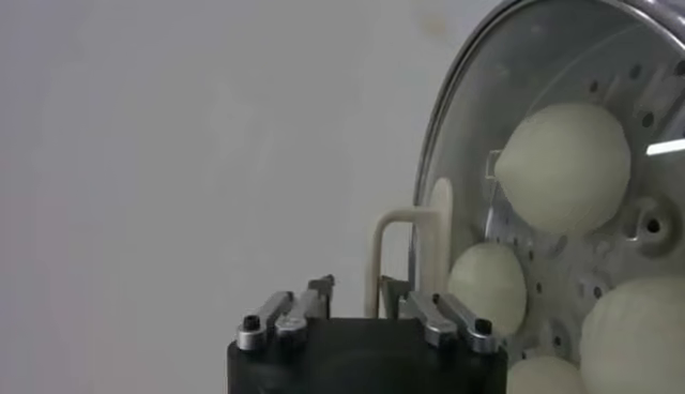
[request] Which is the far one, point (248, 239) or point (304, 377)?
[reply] point (248, 239)
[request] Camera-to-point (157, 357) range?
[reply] 20.8 in
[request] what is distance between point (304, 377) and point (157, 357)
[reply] 19.9 in
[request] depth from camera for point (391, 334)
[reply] 6.4 in
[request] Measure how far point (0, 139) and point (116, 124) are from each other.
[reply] 6.5 in
